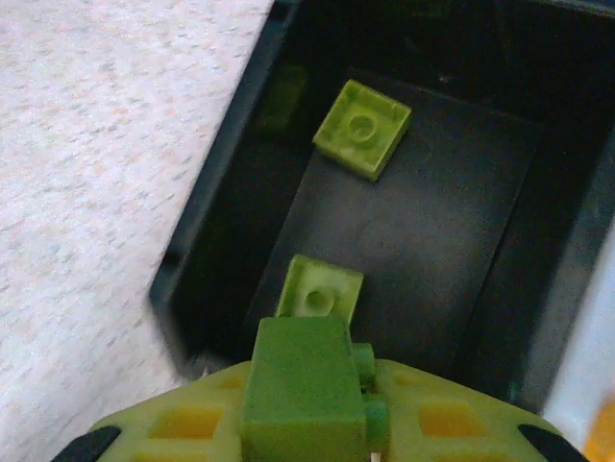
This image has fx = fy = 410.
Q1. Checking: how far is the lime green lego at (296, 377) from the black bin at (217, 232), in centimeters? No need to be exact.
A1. Straight line: 8 cm.

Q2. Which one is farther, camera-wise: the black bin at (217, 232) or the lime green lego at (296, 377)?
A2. The more distant is the black bin.

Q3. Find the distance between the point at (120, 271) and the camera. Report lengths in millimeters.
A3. The camera is 226 mm from the point at (120, 271).

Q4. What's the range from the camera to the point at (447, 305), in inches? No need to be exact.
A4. Depth: 7 in.

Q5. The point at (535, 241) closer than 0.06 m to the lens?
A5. No.

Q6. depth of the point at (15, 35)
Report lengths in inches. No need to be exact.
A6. Roughly 10 in from the viewpoint.

